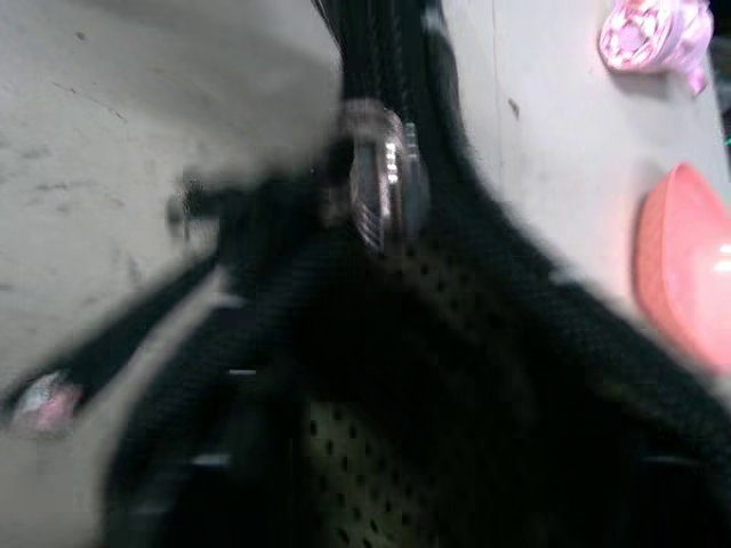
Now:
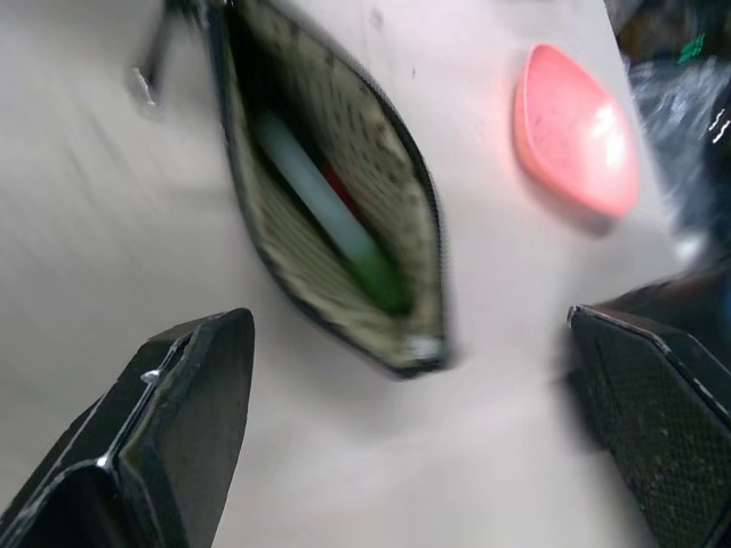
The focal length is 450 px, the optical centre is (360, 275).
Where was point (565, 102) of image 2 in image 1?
[698, 233]
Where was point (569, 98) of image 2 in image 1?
[702, 230]
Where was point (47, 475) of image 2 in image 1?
on the gripper
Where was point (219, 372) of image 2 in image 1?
on the gripper
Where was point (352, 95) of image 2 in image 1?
moved
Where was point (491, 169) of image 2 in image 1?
[611, 304]
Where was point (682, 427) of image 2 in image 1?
on the gripper
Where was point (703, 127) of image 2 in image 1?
out of view
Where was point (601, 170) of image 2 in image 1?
[727, 320]
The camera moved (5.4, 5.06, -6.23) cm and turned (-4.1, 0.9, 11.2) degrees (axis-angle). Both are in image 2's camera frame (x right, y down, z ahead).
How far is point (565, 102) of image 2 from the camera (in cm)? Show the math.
In image 1: (698, 233)
Lens distortion: small
Corrected for the turn = (698, 233) rotated by (4.1, -0.9, -11.2) degrees = (674, 136)
Disparity in x = 674 - 565 = 109 px
Pixels from centre = 674 - 360 = 314 px
Depth = (focal length * move right - pixels from centre * move ahead) / disparity = (450 * 5.4 - 314 * (-6.23)) / 109 = (2430 - (-1956.22)) / 109 = 4386.22 / 109 = 40.2 cm
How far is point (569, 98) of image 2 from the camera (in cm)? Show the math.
In image 1: (702, 230)
Lens distortion: small
Corrected for the turn = (702, 230) rotated by (4.1, -0.9, -11.2) degrees = (678, 133)
Disparity in x = 678 - 569 = 109 px
Pixels from centre = 678 - 360 = 318 px
Depth = (focal length * move right - pixels from centre * move ahead) / disparity = (450 * 5.4 - 318 * (-6.23)) / 109 = (2430 - (-1981.14)) / 109 = 4411.14 / 109 = 40.5 cm
